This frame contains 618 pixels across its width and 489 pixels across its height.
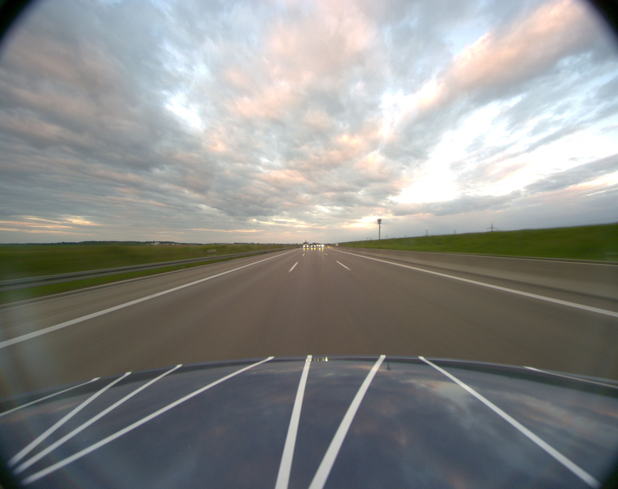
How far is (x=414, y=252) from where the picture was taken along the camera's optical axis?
15196 mm

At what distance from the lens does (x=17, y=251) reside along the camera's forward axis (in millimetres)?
9271

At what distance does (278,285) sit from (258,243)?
43.1 metres

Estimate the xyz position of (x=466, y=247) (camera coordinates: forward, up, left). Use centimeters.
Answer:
(4071, -16, -2929)

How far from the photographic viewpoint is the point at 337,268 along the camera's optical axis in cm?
1432

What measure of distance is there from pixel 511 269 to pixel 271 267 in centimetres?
1346

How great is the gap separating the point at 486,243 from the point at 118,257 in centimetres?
4870

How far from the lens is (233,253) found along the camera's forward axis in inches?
1106

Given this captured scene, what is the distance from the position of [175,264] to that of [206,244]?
1231cm

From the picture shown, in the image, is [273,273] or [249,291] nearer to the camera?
[249,291]

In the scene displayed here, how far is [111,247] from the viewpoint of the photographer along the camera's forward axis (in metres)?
13.6

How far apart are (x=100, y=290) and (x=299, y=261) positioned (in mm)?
14085

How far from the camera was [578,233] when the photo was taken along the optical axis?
26.1 m

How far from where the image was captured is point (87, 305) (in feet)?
21.9

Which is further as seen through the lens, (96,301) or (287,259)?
(287,259)

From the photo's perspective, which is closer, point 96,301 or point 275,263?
point 96,301

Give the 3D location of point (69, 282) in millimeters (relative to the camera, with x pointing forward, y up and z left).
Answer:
(7681, -1242, 8520)

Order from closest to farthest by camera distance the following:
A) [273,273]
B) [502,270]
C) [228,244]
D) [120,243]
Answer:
[502,270]
[273,273]
[120,243]
[228,244]

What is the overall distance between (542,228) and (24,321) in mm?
49392

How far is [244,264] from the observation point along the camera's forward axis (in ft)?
65.4

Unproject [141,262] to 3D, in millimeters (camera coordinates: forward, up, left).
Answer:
(14281, -1022, 11124)

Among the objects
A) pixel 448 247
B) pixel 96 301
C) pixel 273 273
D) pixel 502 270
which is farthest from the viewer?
pixel 448 247

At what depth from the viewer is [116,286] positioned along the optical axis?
9577 mm
